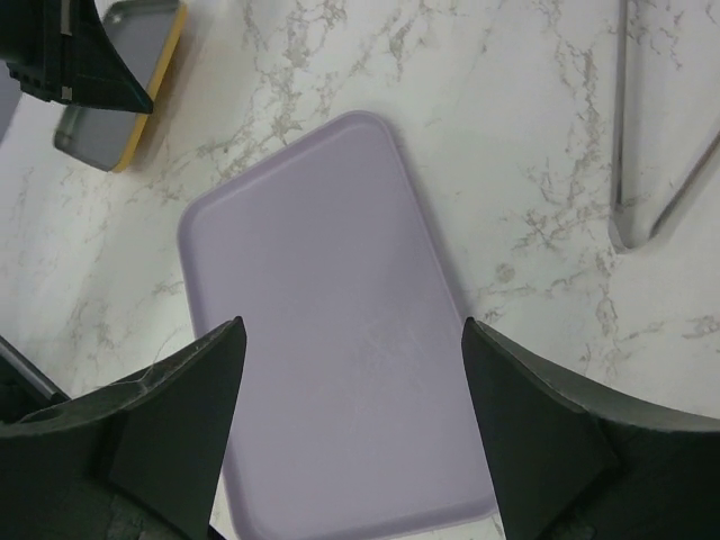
**The surface at (321, 48) is how far from the surface at (88, 97) (centimetres)?**
A string stretched from the surface at (88, 97) to the surface at (321, 48) would measure 20.0 centimetres.

**What's the camera depth reading for the surface at (102, 488) (centimetres)?**
From the viewpoint of this photo, the surface at (102, 488) is 6.8 centimetres away.

**Camera-to-surface at (321, 48) range (centimetres)?**
In this image, the depth of the surface at (321, 48) is roughly 39.4 centimetres.

